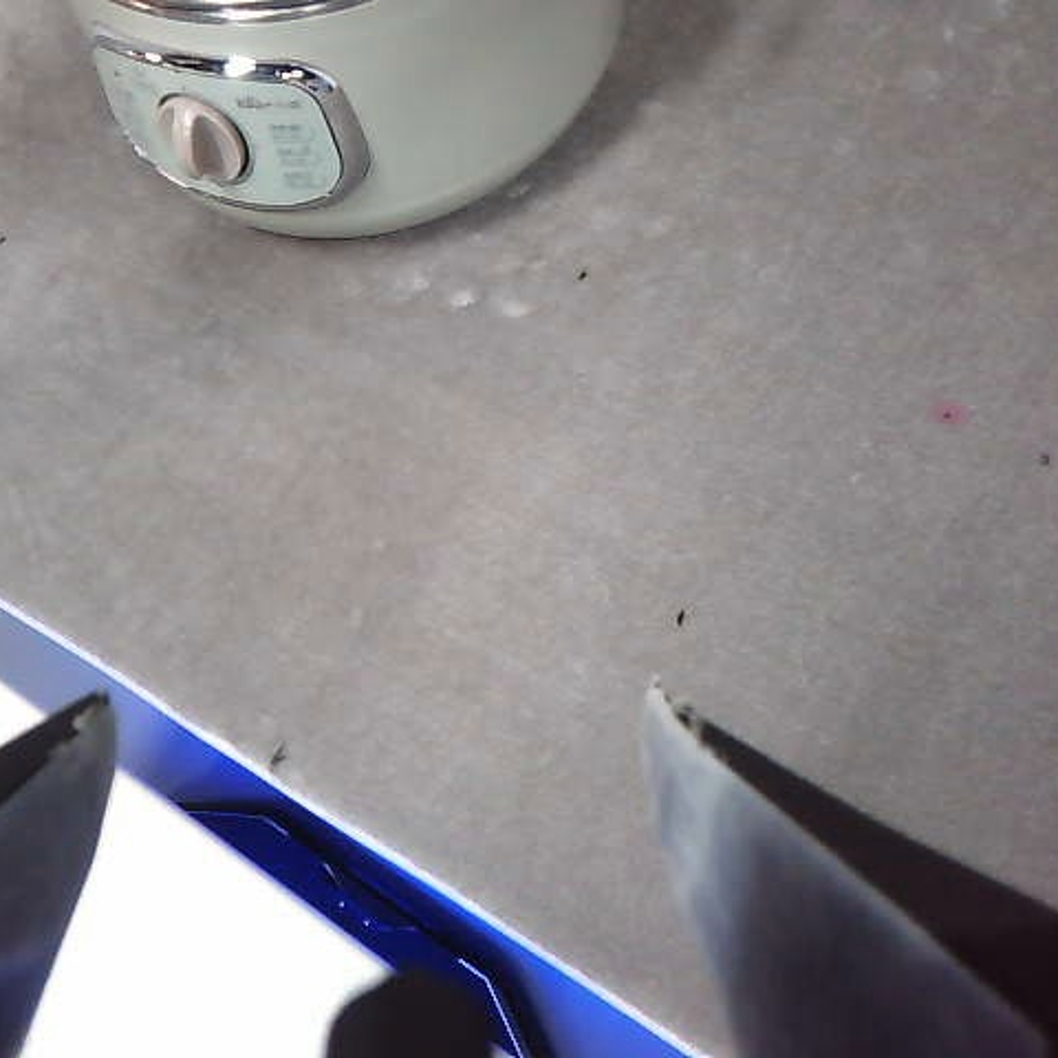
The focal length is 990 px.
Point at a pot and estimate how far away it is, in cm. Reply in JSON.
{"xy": [380, 113], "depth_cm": 38.9}
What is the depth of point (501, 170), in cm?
43.6
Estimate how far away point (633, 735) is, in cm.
35.8
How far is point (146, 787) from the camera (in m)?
0.380
